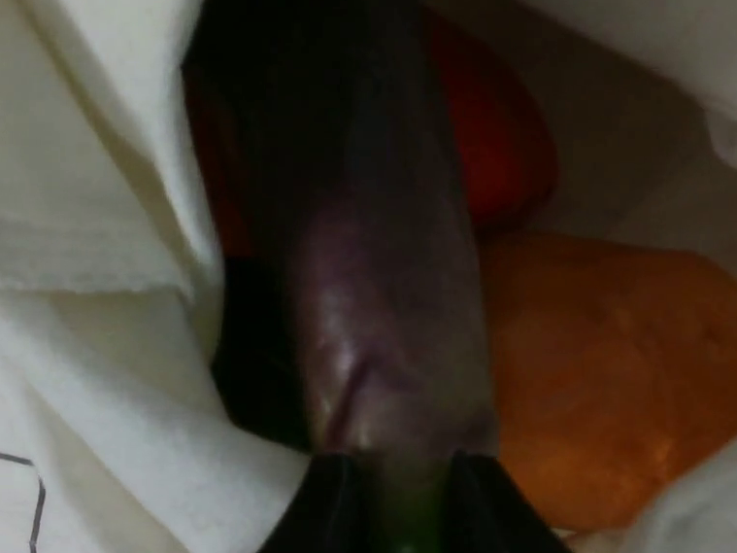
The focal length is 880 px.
(1) Which of these is closer to the viewer: point column 693, row 454 or point column 446, row 346?
Solution: point column 446, row 346
(2) Check: point column 522, row 162 nearer than 14 centimeters to camera?
Solution: no
(3) What's the camera's distance to point column 729, row 511 (cm)? A rough figure will do.
Solution: 16 centimeters
(4) What's the depth to point column 201, row 498 (cm)? A rough figure will do.
Solution: 12 centimeters
